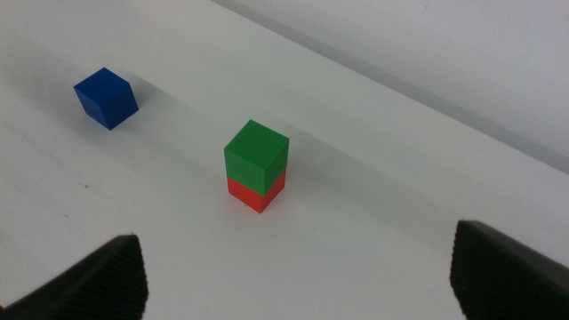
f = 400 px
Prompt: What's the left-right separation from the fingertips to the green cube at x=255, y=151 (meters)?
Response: left: 0.037 m

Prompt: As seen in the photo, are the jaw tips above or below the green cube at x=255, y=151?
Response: below

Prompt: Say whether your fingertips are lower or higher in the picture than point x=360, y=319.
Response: higher

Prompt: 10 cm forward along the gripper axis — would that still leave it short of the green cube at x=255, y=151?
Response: yep

